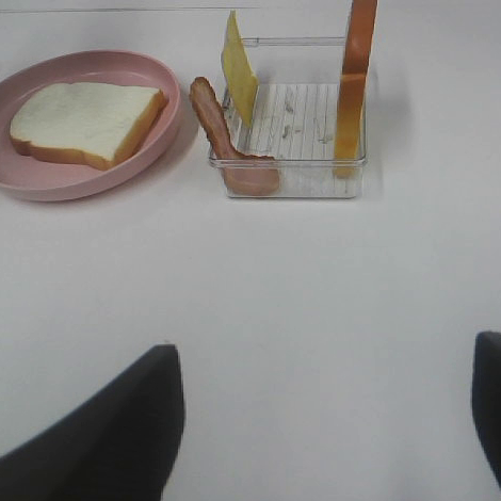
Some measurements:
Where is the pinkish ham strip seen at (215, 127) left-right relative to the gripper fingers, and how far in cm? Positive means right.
-8

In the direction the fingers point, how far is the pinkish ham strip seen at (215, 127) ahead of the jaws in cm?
34

